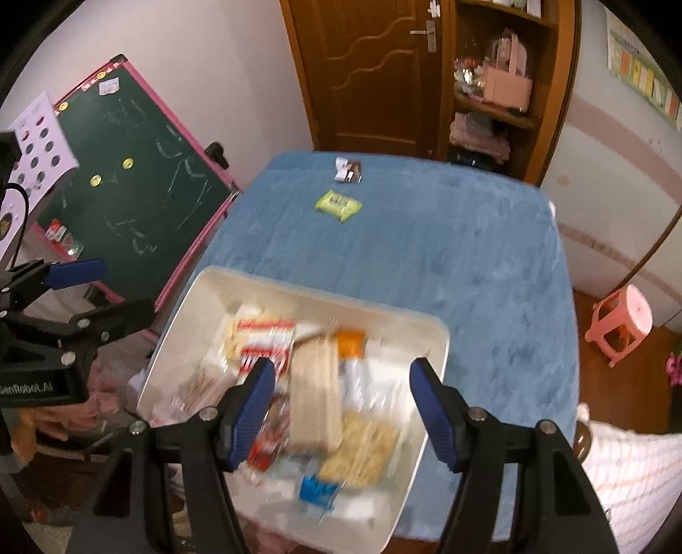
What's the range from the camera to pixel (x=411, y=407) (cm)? ~27.9 cm.
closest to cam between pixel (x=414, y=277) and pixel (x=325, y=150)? Pixel (x=414, y=277).
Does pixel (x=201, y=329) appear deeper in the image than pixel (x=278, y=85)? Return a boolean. False
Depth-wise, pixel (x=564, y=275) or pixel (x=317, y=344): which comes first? Pixel (x=317, y=344).
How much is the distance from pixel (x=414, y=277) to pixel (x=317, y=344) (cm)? ~18.1 cm.
